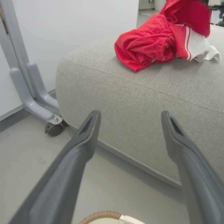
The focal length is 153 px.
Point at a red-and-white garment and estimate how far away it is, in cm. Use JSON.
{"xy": [151, 47], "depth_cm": 32.9}
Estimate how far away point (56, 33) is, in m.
0.706
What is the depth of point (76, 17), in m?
0.763
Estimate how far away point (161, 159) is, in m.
0.402
